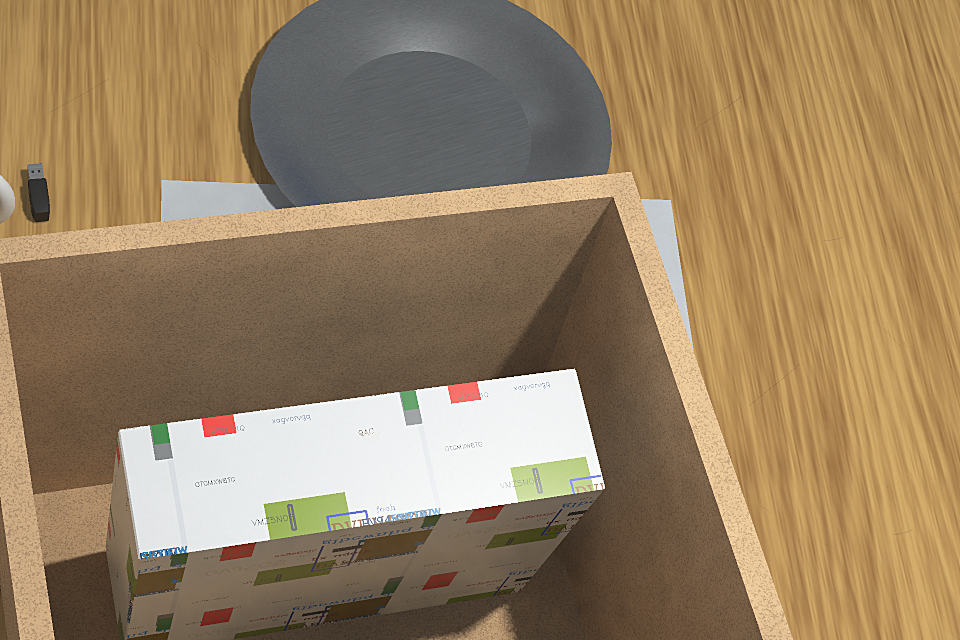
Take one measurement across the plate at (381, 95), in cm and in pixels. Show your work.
Real span ≈ 21.1 cm
Endpoints: (251, 109), (591, 73)
Apparent span = sqrt((591 - 251)^2 + (109 - 73)^2) = 342 px
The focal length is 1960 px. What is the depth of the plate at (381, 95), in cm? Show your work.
Depth = focal length * real span / apparent span = 1960 * 21.1 / 342 = 120.9 cm
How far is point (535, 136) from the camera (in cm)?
118.4
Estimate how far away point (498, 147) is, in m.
1.176
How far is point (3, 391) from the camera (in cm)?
79.2
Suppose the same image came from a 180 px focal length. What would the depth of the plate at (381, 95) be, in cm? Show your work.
Depth = focal length * real span / apparent span = 180 * 21.1 / 342 = 11.1 cm
